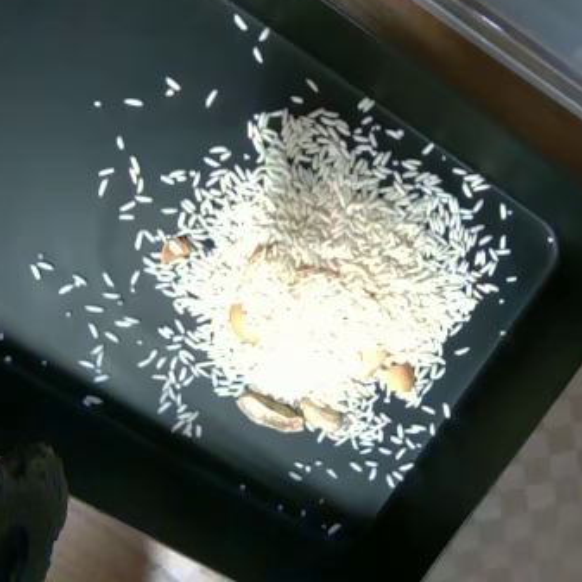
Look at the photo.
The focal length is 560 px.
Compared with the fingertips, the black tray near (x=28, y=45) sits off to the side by 4.3 in left.
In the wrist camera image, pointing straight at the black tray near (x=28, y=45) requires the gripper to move up.
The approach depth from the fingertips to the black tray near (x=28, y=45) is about 5.8 in.
